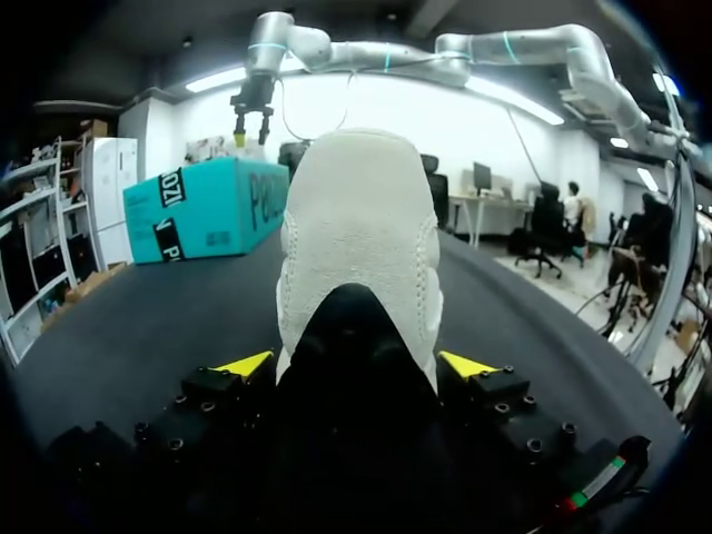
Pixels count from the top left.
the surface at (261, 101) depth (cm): 42
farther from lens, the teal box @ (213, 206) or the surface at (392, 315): teal box @ (213, 206)
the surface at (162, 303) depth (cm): 20
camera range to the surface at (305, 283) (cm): 8
